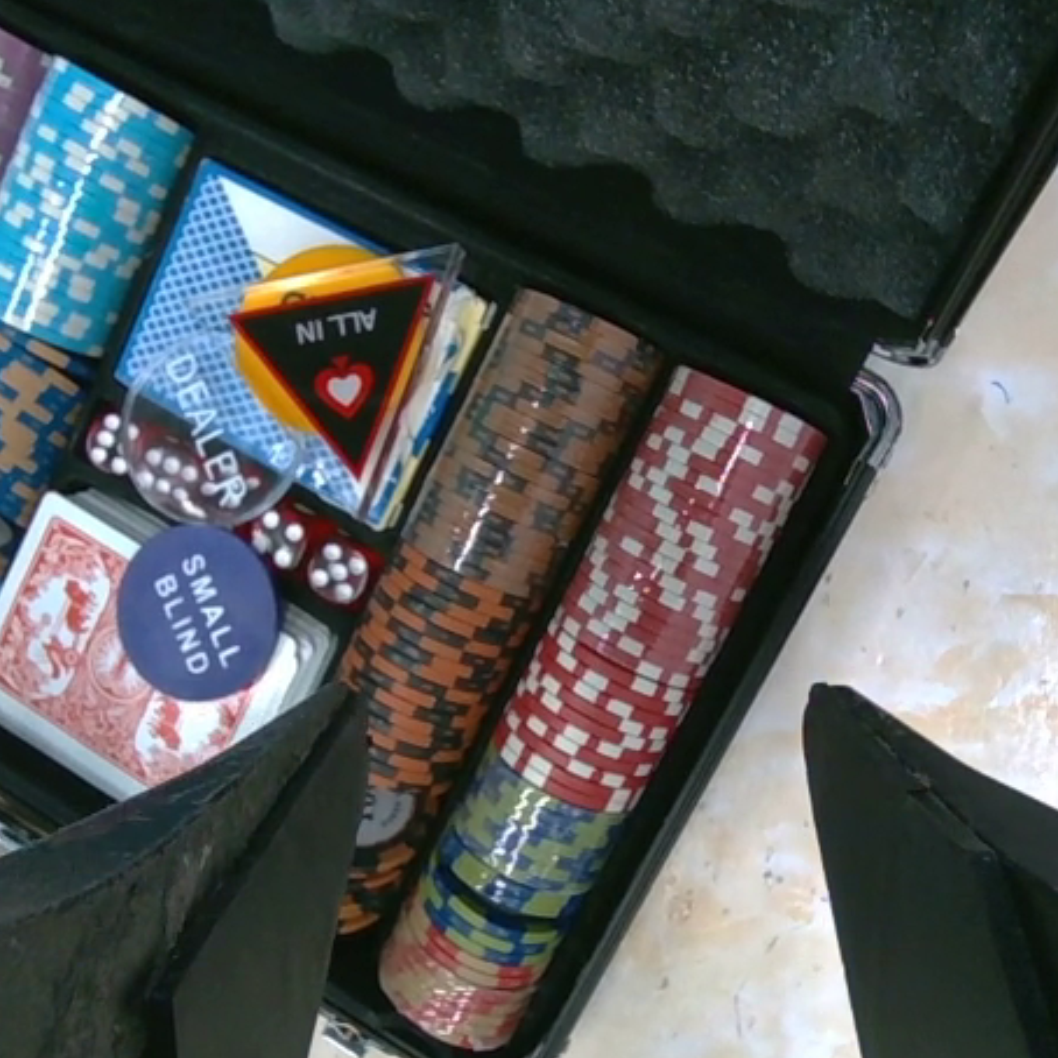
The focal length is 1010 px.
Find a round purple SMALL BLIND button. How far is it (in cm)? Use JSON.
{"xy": [194, 593], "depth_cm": 26.8}
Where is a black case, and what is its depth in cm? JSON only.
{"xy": [415, 173], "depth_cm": 24.6}
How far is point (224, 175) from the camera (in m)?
0.27
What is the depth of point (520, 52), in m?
0.20
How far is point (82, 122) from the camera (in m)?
0.25
